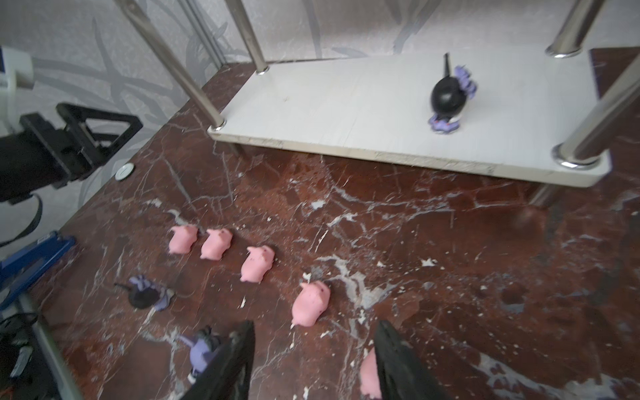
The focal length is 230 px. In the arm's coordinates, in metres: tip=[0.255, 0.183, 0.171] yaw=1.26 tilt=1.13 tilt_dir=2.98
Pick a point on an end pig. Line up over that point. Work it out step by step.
End pig: at (368, 375)
Where the gripper would land: (362, 361)
Error right in the picture ≈ 0.007 m
Error up in the picture ≈ -0.011 m
Picture right, in the arm's axes = (cos(yaw), sin(yaw)) = (cos(1.26), sin(1.26)) = (0.306, 0.952)
Picture up, in the arm's axes = (-sin(yaw), cos(yaw)) = (-0.952, 0.306)
Move = error right × picture right + error up × picture up = 0.007 × (0.306, 0.952) + (-0.011) × (-0.952, 0.306) = (0.013, 0.003) m
New position = tip + move = (0.255, 0.183) + (0.013, 0.003) = (0.268, 0.186) m
Length of the move = √(0.013² + 0.003²) = 0.013 m
Lined up before moving (within 0.02 m)? 0.013 < 0.02, so yes
